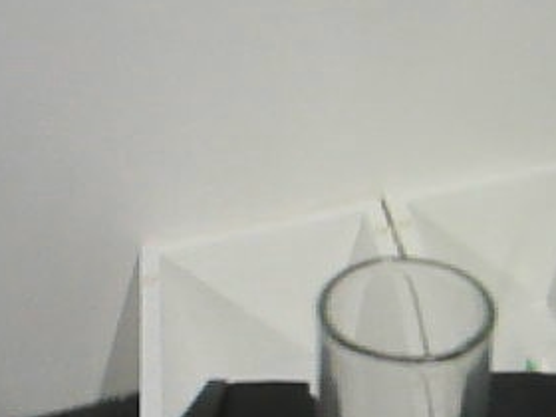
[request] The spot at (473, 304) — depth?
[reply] 11 centimetres
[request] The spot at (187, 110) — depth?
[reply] 58 centimetres
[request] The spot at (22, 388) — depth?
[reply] 67 centimetres
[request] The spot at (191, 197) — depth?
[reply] 61 centimetres
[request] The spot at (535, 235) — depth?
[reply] 65 centimetres
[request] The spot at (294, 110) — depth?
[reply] 59 centimetres
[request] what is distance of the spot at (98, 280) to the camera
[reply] 64 centimetres
